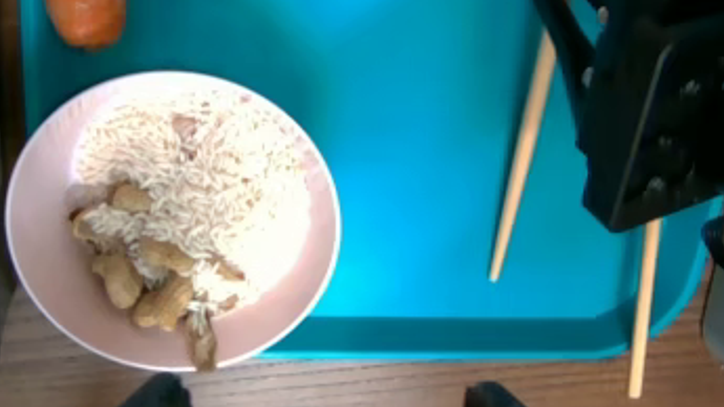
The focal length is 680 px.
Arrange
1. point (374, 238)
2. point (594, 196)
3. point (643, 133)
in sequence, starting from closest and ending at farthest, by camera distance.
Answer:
point (643, 133)
point (594, 196)
point (374, 238)

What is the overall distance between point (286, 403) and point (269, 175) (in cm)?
13.2

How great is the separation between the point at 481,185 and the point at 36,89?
7.51 inches

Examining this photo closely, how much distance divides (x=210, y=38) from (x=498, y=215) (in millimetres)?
151

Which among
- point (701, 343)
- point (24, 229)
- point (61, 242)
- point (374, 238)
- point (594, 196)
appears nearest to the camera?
point (594, 196)

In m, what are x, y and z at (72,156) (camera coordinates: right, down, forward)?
(-0.117, -0.019, 0.269)

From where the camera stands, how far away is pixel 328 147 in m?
0.293

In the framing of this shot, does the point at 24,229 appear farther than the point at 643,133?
Yes

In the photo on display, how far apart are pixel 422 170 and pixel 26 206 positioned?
0.162 meters

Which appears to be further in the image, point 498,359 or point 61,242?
point 498,359

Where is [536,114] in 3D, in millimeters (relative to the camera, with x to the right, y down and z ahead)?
(73, -38, 289)

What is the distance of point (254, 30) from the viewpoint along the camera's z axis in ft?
0.882

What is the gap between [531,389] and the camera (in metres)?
0.366

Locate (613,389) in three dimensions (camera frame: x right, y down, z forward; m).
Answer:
(0.134, 0.099, 0.375)

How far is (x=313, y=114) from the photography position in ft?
0.938

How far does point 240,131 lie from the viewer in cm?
26.7

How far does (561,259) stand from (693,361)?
10.9 centimetres

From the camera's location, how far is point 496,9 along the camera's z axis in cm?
28.2

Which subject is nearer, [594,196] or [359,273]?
[594,196]

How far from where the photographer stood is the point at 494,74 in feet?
0.960

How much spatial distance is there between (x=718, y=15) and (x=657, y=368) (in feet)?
0.839

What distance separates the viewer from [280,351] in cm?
30.9

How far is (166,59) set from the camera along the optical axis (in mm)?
267
